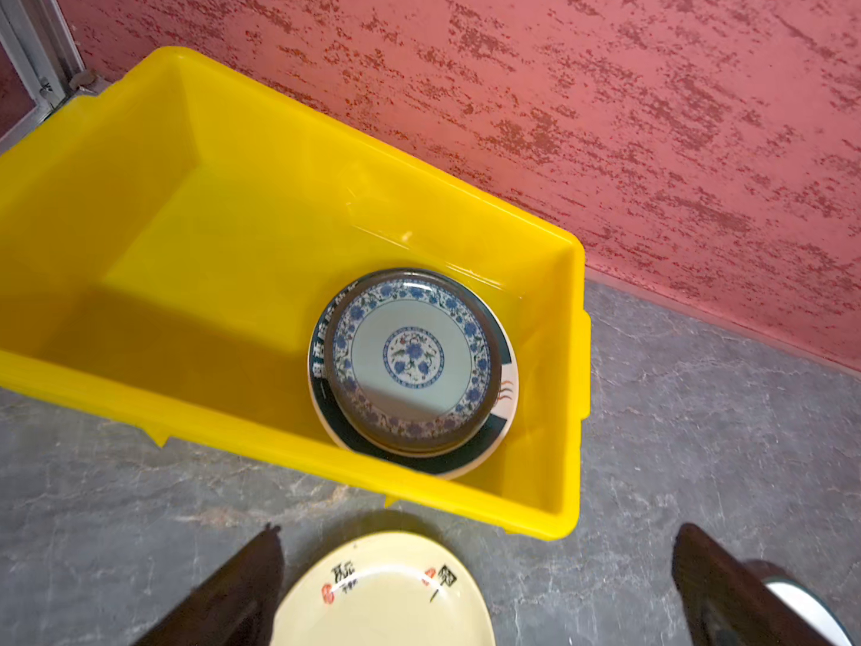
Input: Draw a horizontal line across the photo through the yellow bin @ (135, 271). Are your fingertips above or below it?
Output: below
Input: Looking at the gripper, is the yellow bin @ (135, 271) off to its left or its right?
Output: left
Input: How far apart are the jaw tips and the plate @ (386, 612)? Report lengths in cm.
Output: 22.8
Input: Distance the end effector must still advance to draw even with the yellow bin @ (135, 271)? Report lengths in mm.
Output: 228
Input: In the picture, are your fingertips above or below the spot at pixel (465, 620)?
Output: above
